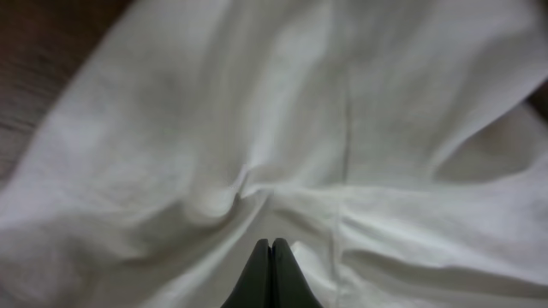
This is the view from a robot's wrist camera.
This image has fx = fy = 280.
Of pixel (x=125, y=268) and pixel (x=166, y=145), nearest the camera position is pixel (x=166, y=145).
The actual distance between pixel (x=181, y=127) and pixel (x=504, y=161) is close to 6.4 inches.
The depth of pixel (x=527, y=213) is 6.1 inches.
